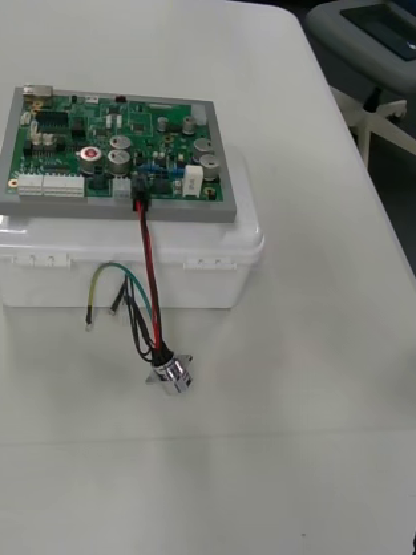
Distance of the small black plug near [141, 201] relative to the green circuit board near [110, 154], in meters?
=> 0.055 m
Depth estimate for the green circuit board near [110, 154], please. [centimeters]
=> 43.3 cm
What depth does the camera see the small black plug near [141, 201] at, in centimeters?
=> 41.2 cm
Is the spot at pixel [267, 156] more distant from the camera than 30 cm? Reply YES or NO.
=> YES
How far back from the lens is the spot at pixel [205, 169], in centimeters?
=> 44.3 cm
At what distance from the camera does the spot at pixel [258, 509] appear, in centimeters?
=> 43.3 cm
